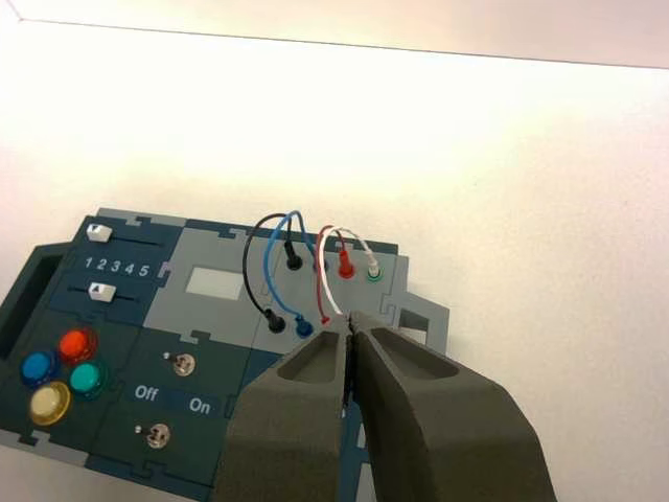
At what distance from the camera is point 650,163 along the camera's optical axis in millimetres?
488

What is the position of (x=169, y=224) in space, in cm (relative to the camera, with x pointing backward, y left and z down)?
(-42.0, 15.7, -2.6)

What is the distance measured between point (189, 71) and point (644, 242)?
2.066 feet

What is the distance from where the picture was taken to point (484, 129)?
1.770 ft

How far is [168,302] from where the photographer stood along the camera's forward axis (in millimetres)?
379

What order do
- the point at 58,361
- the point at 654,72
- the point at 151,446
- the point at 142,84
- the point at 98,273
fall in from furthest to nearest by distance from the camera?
1. the point at 142,84
2. the point at 654,72
3. the point at 98,273
4. the point at 58,361
5. the point at 151,446

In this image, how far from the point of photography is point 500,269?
450 millimetres

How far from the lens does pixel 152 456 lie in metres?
0.320

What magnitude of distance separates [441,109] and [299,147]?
18.7 centimetres

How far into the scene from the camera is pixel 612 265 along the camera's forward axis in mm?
438

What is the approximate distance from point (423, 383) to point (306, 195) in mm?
451

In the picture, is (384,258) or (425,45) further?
(425,45)

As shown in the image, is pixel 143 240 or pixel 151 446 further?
pixel 143 240

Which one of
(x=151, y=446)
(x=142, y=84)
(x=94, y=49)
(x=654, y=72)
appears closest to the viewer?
(x=151, y=446)

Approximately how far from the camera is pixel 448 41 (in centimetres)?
59.9

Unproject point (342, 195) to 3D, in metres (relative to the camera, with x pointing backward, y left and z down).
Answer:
(-0.519, -0.009, -0.065)

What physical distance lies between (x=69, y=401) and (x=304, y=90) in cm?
46.4

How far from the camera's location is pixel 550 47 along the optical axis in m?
0.568

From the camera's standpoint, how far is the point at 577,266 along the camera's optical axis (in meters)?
0.441

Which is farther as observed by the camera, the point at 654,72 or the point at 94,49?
the point at 94,49

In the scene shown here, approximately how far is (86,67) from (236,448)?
816mm

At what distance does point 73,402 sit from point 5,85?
633 mm

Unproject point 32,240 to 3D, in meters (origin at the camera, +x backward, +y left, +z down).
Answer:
(-0.545, 0.378, -0.014)
